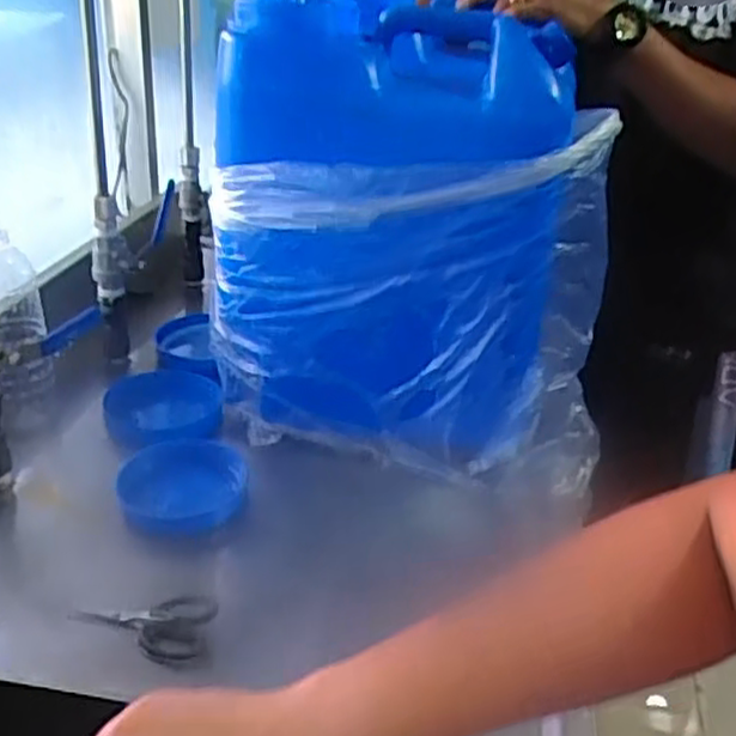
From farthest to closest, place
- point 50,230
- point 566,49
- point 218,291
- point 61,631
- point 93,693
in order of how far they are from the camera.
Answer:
point 50,230 → point 218,291 → point 566,49 → point 61,631 → point 93,693

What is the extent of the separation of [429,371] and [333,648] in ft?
0.90

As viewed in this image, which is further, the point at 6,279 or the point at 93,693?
the point at 6,279

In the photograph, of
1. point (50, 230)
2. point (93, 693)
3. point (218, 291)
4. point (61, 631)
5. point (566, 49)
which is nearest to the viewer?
point (93, 693)

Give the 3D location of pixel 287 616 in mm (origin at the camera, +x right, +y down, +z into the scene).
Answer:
(-62, 194, 668)

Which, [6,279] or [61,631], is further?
[6,279]

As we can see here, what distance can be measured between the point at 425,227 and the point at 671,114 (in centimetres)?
39.9

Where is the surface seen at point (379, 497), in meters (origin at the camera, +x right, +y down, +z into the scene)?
(0.012, 0.125, 0.822)

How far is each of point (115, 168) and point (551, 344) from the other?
771mm

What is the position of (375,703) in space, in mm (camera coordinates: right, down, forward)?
(3, 143, 365)

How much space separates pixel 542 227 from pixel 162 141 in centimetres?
83.9

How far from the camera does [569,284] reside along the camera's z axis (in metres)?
0.77

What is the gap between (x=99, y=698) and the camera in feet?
1.93

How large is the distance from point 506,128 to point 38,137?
67.2 cm

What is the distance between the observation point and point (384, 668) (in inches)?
14.79

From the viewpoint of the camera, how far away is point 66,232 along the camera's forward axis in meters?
1.19

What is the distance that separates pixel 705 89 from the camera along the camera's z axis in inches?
36.76

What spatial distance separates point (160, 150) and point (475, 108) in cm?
81.8

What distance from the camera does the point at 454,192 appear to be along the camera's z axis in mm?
711

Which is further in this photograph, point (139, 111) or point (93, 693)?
point (139, 111)

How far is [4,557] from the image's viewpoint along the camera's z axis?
0.79 m

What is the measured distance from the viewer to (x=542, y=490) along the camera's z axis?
31.44 inches

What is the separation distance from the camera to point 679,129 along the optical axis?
93.9 centimetres
